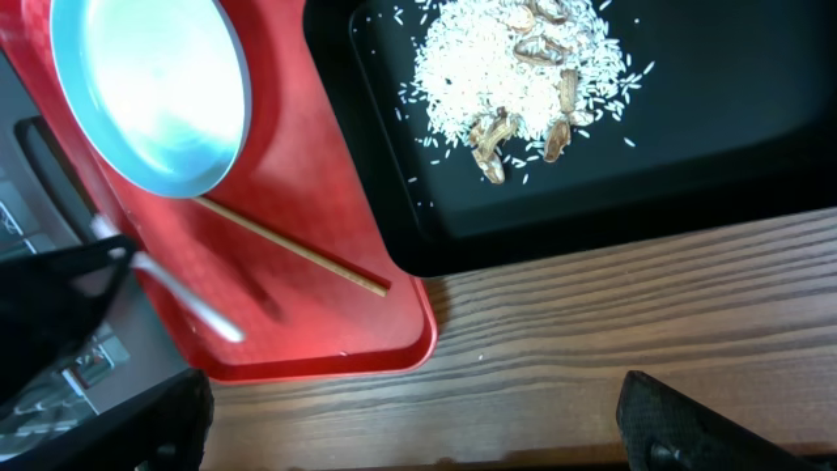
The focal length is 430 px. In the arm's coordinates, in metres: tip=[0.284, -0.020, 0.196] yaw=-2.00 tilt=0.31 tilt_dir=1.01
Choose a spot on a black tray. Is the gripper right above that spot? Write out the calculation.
Black tray: at (730, 162)
Going straight down, the gripper lands at: (511, 174)
Error right in the picture ≈ 0.120 m
Error up in the picture ≈ 0.017 m
Picture right, in the arm's axes = (cos(yaw), sin(yaw)) = (cos(-2.00), sin(-2.00)) = (-0.416, -0.909)
Picture up, in the arm's axes = (-sin(yaw), cos(yaw)) = (0.909, -0.416)
Move = error right × picture right + error up × picture up = 0.120 × (-0.416, -0.909) + 0.017 × (0.909, -0.416) = (-0.034, -0.116) m
Target = tip + move = (0.284, -0.020) + (-0.034, -0.116) = (0.250, -0.136) m
Length of the move = √((-0.034)² + (-0.116)²) = 0.121 m
Lined up (within 0.02 m)? 0.121 ≥ 0.02, so no
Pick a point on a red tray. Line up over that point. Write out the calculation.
Red tray: at (327, 331)
Going straight down, the gripper lands at: (511, 174)
Error right in the picture ≈ -0.150 m
Error up in the picture ≈ -0.157 m
Picture right, in the arm's axes = (cos(yaw), sin(yaw)) = (cos(-2.00), sin(-2.00)) = (-0.416, -0.909)
Picture up, in the arm's axes = (-sin(yaw), cos(yaw)) = (0.909, -0.416)
Move = error right × picture right + error up × picture up = -0.150 × (-0.416, -0.909) + (-0.157) × (0.909, -0.416) = (-0.080, 0.202) m
Target = tip + move = (0.284, -0.020) + (-0.080, 0.202) = (0.204, 0.182) m
Length of the move = √((-0.080)² + 0.202²) = 0.217 m
Lined up before moving (within 0.02 m)? 0.217 ≥ 0.02, so no
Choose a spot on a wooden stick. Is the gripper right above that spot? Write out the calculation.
Wooden stick: at (211, 204)
Going straight down, the gripper lands at: (511, 174)
Error right in the picture ≈ -0.252 m
Error up in the picture ≈ -0.046 m
Picture right, in the arm's axes = (cos(yaw), sin(yaw)) = (cos(-2.00), sin(-2.00)) = (-0.416, -0.909)
Picture up, in the arm's axes = (-sin(yaw), cos(yaw)) = (0.909, -0.416)
Move = error right × picture right + error up × picture up = -0.252 × (-0.416, -0.909) + (-0.046) × (0.909, -0.416) = (0.063, 0.248) m
Target = tip + move = (0.284, -0.020) + (0.063, 0.248) = (0.347, 0.228) m
Length of the move = √(0.063² + 0.248²) = 0.256 m
Lined up (within 0.02 m)? 0.256 ≥ 0.02, so no
